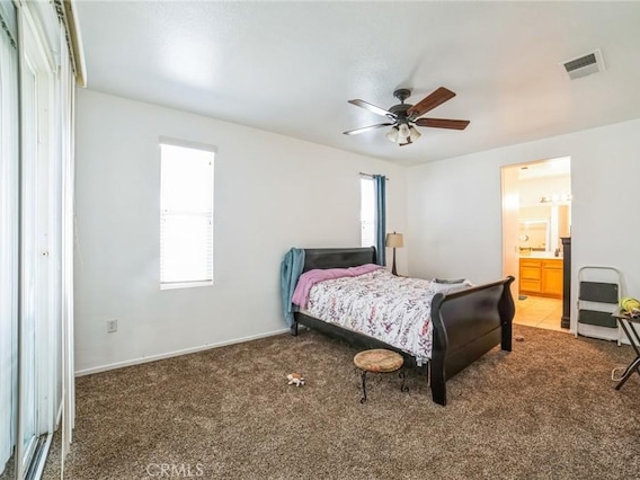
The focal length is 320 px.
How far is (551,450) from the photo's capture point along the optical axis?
184 cm

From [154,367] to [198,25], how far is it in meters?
2.96

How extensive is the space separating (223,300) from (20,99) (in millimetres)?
2682

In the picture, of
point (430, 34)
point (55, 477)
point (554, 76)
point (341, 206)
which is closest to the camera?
point (55, 477)

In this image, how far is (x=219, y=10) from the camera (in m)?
1.95

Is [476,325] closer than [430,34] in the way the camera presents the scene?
No

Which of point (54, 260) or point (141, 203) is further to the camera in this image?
point (141, 203)

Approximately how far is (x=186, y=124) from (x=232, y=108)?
57cm

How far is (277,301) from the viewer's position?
4235 mm

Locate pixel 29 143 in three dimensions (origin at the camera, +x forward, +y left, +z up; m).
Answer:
(1.77, 1.58, 0.52)

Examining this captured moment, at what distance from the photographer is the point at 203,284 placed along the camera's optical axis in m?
3.68

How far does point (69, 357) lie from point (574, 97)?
181 inches

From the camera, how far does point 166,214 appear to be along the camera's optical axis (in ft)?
11.4

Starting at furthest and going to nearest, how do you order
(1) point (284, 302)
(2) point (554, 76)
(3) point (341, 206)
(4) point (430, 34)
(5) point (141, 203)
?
(3) point (341, 206)
(1) point (284, 302)
(5) point (141, 203)
(2) point (554, 76)
(4) point (430, 34)

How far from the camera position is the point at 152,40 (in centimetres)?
225

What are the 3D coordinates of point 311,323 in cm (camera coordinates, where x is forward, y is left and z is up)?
(387, 10, -103)

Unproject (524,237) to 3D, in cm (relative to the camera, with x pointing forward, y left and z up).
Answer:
(715, -470, 6)

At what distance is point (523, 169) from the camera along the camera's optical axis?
591 cm

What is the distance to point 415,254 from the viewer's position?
6.04m

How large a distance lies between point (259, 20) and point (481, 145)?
3.90 metres

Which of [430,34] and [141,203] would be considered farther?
[141,203]

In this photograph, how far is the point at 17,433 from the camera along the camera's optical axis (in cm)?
132

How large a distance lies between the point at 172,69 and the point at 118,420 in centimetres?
269
